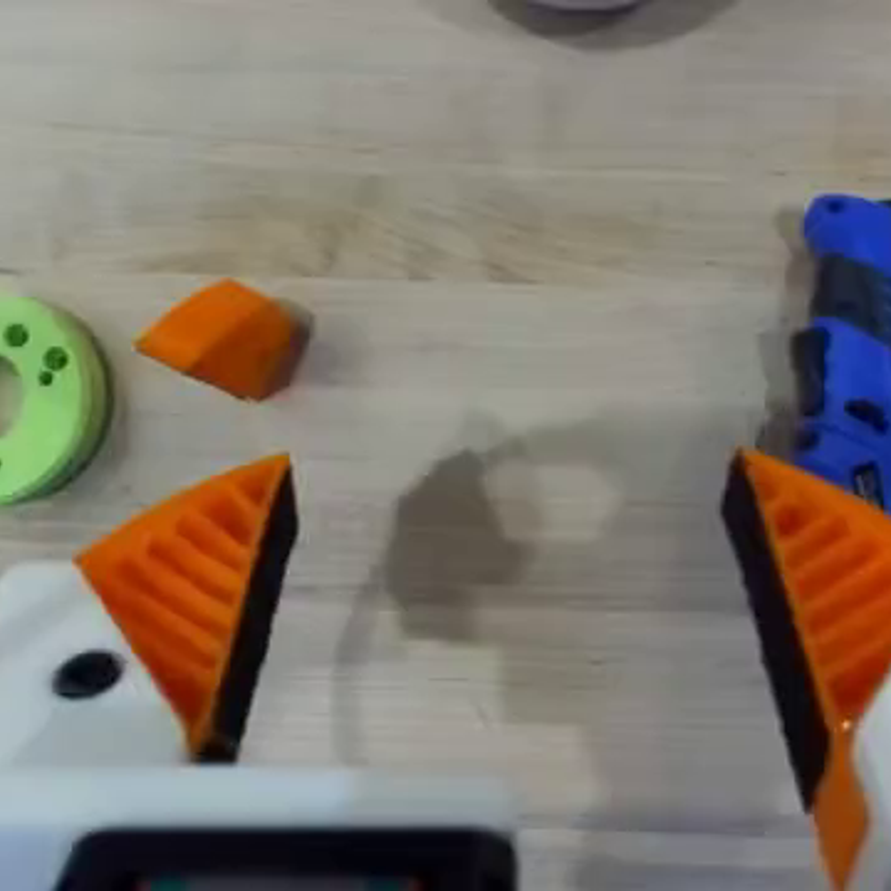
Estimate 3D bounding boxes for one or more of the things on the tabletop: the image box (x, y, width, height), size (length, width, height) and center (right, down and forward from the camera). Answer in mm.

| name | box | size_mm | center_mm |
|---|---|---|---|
| orange plastic piece | [136, 280, 171, 121] | [38, 28, 86] | [-77, -40, 347] |

